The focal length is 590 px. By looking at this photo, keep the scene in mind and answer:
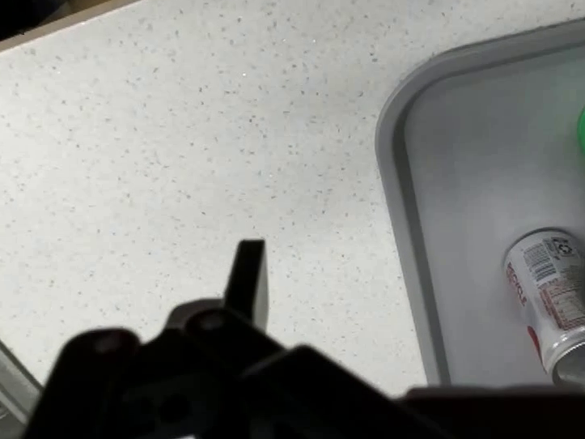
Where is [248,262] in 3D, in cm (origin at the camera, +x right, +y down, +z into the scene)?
(-1.0, 1.0, 14.3)

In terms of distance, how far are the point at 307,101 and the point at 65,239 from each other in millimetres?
206

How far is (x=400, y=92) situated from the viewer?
0.348m

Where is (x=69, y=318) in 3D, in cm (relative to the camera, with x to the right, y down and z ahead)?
(-17.8, 7.9, 48.4)

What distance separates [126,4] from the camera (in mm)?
341

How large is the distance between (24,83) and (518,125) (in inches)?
12.29

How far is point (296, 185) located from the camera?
0.408 meters

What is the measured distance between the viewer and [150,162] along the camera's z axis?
398mm

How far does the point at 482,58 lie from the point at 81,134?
25.6 cm

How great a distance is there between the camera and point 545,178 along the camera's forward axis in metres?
0.400

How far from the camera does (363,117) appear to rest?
37.7 centimetres

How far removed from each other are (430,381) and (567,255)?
0.170 meters

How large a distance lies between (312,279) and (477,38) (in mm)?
214

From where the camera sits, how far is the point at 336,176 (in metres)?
0.404

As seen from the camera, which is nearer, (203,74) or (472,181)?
(203,74)

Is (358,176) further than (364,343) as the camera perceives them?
No

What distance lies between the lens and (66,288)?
46.5 centimetres

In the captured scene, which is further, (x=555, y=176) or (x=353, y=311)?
(x=353, y=311)

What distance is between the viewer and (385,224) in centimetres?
42.6

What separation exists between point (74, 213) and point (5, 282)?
0.299 ft

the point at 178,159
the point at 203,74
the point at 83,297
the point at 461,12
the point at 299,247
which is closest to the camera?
the point at 461,12

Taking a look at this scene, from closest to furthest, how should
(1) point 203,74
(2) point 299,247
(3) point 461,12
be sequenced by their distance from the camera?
1. (3) point 461,12
2. (1) point 203,74
3. (2) point 299,247

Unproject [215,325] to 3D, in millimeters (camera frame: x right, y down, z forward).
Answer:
(-15, 20, 114)
